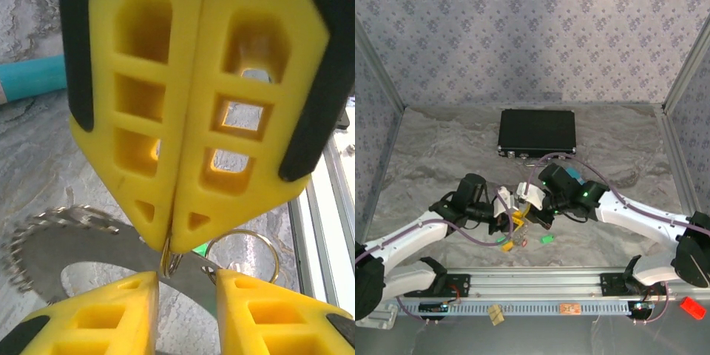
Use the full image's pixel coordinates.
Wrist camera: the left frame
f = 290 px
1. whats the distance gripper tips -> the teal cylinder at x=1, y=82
About 10.9 inches
